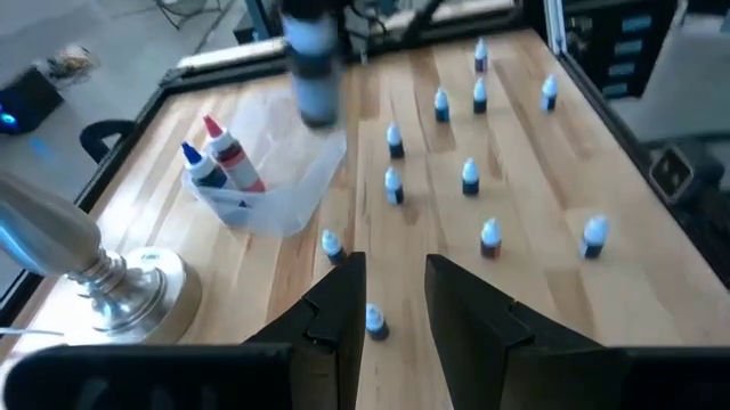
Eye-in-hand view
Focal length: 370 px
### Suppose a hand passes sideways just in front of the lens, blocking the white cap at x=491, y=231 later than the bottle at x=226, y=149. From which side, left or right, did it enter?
left

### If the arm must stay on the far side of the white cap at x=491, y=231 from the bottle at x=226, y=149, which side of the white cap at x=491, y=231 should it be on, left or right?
right

